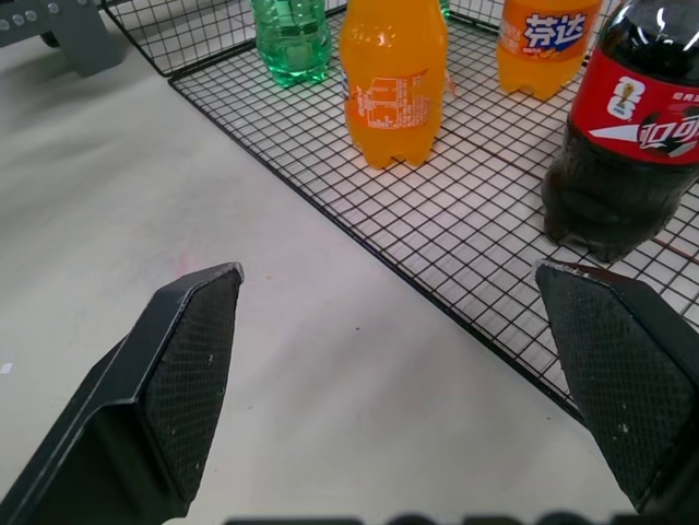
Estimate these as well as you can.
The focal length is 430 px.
Seen from the camera, point (390, 147) lies further off than point (697, 76) by about 11.9 centimeters.
Seen from the camera, point (569, 222) lies further off than point (607, 452) by about 14.2 centimeters.
Seen from the camera, point (513, 92) lies further off than point (366, 377) by about 13.7 centimeters.
The distance between the lens and point (129, 264) is 25.9 centimeters.
A string stretched from point (697, 76) to point (513, 92) would measure 19.9 centimeters.
